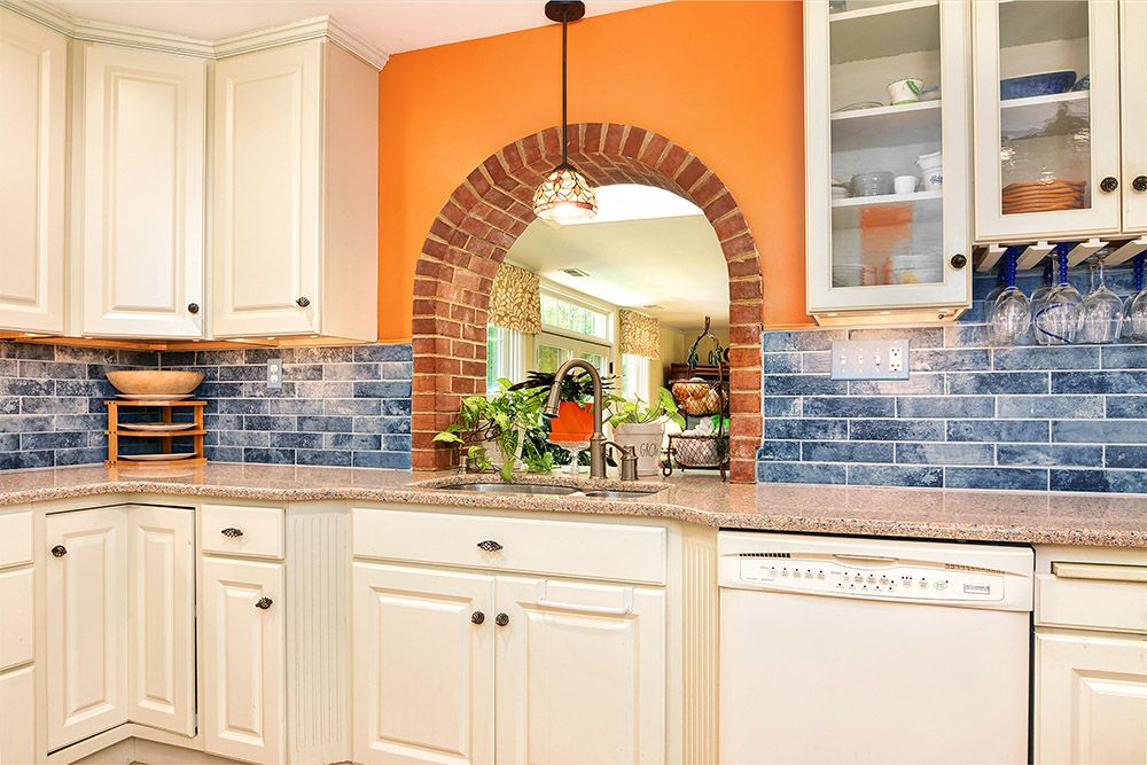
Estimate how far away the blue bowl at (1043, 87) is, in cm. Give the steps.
Edge pixels: (1000, 89), (1076, 80)
Real span ≈ 19.0 cm
Span in pixels = √((1076 - 1000)² + (89 - 80)²) = 77 px
Focal length ≈ 760 px
Distance = focal length · real span / span in pixels = 760 · 19.0 / 77 = 187.5 cm
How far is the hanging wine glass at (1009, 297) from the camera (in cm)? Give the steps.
Edge pixels: (1009, 248), (1009, 345)
Real span ≈ 26.4 cm
Span in pixels = 345 - 248 = 97 px
Distance = focal length · real span / span in pixels = 760 · 26.4 / 97 = 206.8 cm
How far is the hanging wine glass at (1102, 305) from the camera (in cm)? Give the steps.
Edge pixels: (1100, 258), (1093, 343)
Real span ≈ 22.8 cm
Span in pixels = √((1100 - 1093)² + (343 - 258)²) = 85 px
Distance = focal length · real span / span in pixels = 760 · 22.8 / 85 = 203.9 cm
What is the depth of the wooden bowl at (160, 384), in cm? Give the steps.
Edge pixels: (105, 377), (204, 377)
Real span ≈ 37.8 cm
Span in pixels = 204 - 105 = 99 px
Distance = focal length · real span / span in pixels = 760 · 37.8 / 99 = 290.2 cm
